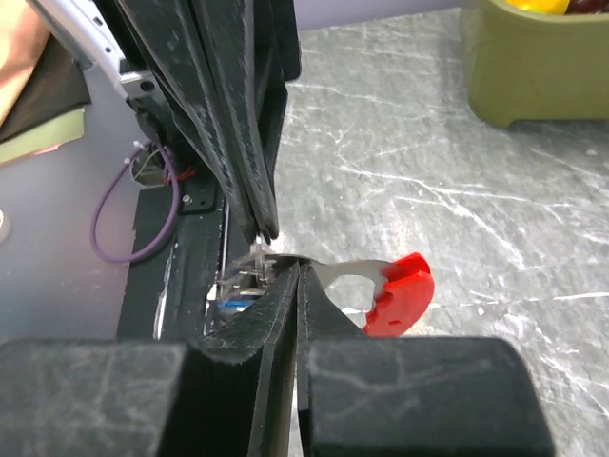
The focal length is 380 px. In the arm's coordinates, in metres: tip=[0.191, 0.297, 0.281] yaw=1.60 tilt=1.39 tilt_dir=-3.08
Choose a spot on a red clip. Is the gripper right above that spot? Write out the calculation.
Red clip: at (401, 305)
Spot straight below the gripper: (298, 273)
Error right in the picture ≈ 0.043 m
Error up in the picture ≈ -0.001 m
Picture right, in the arm's axes = (cos(yaw), sin(yaw)) = (cos(1.60), sin(1.60)) = (-0.029, 1.000)
Picture up, in the arm's axes = (-sin(yaw), cos(yaw)) = (-1.000, -0.029)
Move = error right × picture right + error up × picture up = 0.043 × (-0.029, 1.000) + (-0.001) × (-1.000, -0.029) = (0.000, 0.043) m
Target = tip + move = (0.191, 0.297) + (0.000, 0.043) = (0.191, 0.340) m
Distance to move = √(0.000² + 0.043²) = 0.043 m
Lined up (within 0.02 m)? 0.043 ≥ 0.02, so no
